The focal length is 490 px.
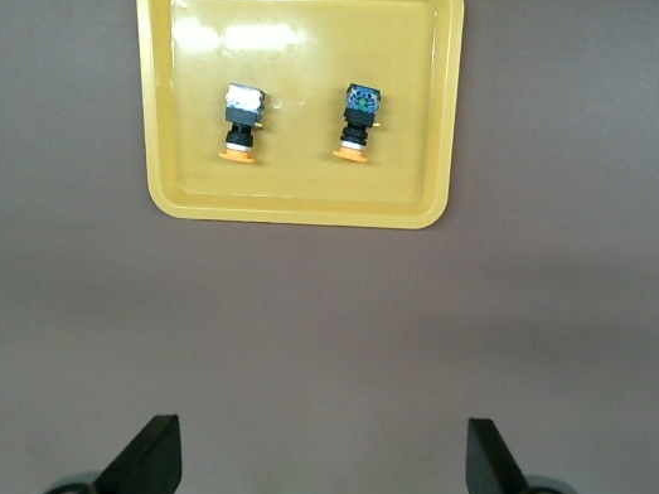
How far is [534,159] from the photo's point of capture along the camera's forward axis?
541mm

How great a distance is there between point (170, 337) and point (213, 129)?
268 millimetres

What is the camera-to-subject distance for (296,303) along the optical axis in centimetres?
60.8

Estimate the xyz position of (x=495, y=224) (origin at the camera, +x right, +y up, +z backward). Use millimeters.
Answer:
(196, 26, -563)

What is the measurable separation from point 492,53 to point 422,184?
160 mm

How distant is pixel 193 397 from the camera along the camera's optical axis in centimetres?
65.2

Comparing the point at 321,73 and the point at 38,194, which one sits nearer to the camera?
the point at 321,73

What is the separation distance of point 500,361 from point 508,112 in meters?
0.304

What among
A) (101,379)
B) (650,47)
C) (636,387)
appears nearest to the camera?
(650,47)

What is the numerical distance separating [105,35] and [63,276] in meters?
0.292

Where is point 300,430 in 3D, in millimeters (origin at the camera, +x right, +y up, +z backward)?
(-38, -245, -651)

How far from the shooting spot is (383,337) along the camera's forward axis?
60.9 cm

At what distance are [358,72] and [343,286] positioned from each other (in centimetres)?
24.9

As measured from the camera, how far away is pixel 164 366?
2.112 feet

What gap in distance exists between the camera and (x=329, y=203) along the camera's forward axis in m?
0.569

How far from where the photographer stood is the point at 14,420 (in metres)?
0.683

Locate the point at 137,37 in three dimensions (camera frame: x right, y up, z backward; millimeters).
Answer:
(-210, 231, -548)

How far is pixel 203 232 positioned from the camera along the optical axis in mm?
596

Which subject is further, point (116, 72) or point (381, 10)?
point (116, 72)

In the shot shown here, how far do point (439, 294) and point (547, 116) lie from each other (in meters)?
0.239

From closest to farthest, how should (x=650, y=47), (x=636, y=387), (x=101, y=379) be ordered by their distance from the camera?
(x=650, y=47) < (x=636, y=387) < (x=101, y=379)

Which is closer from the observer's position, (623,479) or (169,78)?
(169,78)

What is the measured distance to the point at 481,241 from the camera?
569mm
